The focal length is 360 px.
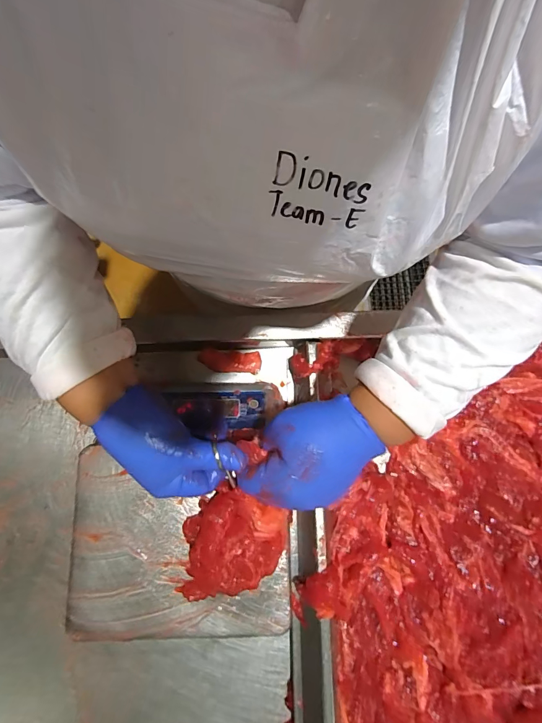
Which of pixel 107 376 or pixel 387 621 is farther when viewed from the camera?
pixel 387 621

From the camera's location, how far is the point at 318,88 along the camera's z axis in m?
0.147

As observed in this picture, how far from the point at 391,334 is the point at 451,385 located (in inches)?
2.40

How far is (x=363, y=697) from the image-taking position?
1.461ft

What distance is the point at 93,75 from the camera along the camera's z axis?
156 millimetres

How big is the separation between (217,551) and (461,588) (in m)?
0.312

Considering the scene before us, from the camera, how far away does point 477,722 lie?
1.446 feet

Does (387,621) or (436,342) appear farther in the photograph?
(387,621)

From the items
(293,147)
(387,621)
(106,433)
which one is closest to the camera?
(293,147)

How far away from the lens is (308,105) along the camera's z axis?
15.2 centimetres

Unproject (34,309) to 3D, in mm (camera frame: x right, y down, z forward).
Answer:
(-187, -42, 273)

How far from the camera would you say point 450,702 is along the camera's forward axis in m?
0.446

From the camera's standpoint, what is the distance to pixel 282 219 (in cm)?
20.6

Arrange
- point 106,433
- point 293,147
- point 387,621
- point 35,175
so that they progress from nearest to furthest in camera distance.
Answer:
1. point 293,147
2. point 35,175
3. point 106,433
4. point 387,621

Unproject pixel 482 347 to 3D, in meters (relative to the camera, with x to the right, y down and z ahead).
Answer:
(0.154, -0.011, 0.263)

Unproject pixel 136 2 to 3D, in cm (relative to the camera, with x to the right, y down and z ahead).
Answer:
(-5.1, -13.7, 12.6)

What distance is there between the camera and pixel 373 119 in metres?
0.153

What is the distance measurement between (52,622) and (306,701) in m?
0.332

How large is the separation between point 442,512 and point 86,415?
445 mm

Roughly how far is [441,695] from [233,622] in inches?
11.05

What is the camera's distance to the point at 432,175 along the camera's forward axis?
181mm

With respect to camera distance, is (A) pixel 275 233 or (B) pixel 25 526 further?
(B) pixel 25 526

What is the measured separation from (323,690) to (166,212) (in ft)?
1.692
